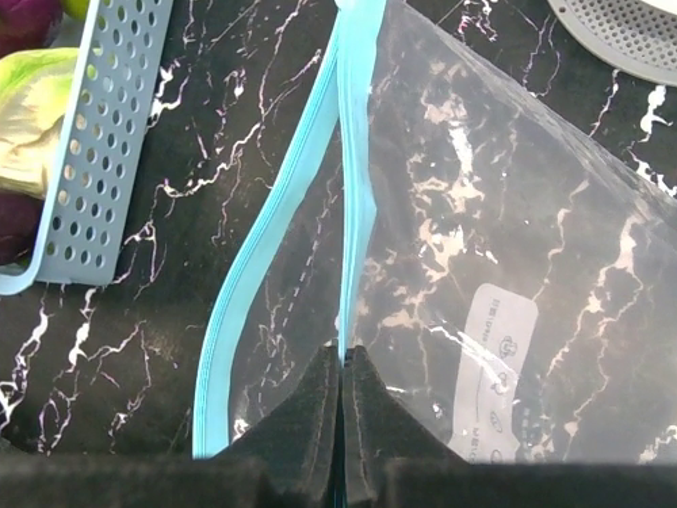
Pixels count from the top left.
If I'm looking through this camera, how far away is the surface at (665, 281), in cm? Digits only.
31.6

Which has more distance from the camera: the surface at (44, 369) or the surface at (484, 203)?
surface at (44, 369)

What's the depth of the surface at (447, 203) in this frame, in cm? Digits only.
34.4

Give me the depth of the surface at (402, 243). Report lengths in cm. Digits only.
34.8

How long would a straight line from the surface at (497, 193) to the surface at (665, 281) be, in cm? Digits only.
10.3

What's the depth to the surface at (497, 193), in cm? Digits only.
33.9

